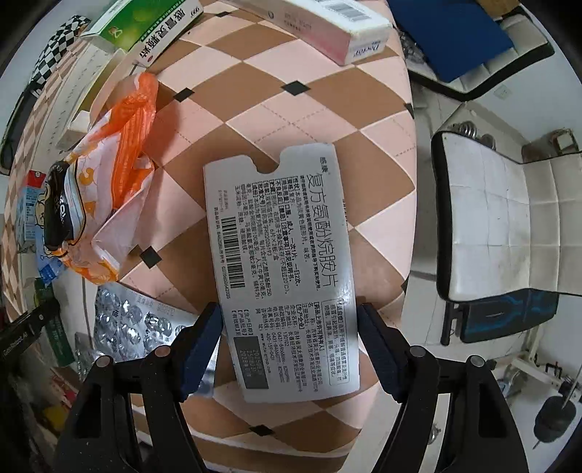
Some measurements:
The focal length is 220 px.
- Is the grey printed card at pixel (284,273)'s width under 0.15 meters? Return a boolean.
= True
